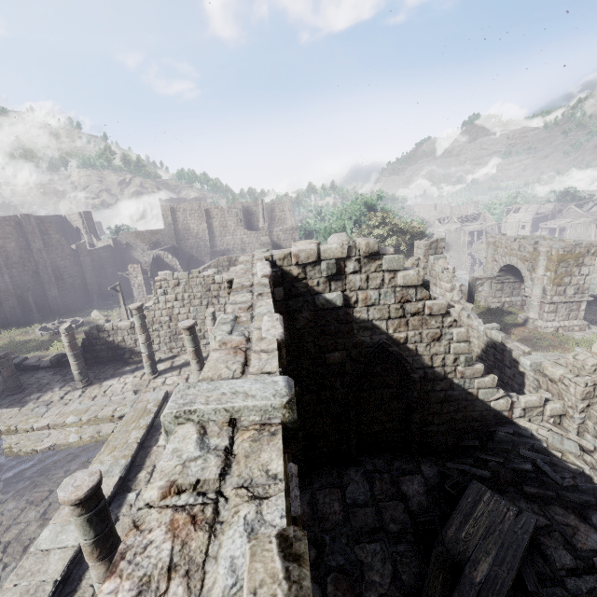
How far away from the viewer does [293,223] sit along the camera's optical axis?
4891 cm

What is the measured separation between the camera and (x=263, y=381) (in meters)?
2.05

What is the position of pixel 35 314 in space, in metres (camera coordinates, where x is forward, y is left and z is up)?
(34.28, 30.16, -1.87)

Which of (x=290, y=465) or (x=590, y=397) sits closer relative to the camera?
(x=290, y=465)

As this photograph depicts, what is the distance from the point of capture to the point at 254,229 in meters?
56.5

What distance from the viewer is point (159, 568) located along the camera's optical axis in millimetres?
999

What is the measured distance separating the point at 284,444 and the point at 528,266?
26039 millimetres

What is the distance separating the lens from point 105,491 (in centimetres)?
882

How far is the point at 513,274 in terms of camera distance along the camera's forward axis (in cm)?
2508

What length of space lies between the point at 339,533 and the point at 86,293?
46.1 metres

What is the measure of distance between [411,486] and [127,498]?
8.40 meters

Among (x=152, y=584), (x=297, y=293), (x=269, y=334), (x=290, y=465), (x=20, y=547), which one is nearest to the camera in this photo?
(x=152, y=584)

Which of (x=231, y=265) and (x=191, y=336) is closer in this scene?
(x=191, y=336)

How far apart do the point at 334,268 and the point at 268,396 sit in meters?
5.72

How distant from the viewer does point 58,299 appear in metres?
38.0

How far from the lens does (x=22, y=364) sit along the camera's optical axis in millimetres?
17578

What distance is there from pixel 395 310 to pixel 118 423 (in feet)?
40.2

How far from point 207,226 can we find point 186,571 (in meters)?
49.0

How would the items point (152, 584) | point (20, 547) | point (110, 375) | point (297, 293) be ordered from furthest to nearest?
1. point (110, 375)
2. point (20, 547)
3. point (297, 293)
4. point (152, 584)

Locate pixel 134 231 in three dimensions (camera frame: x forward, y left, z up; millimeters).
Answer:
(44812, 24577, 10013)

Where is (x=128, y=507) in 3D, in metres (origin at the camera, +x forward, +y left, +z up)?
(8.62, 4.92, -6.05)

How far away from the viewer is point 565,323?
20.3 m

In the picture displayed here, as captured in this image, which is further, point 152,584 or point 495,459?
point 495,459
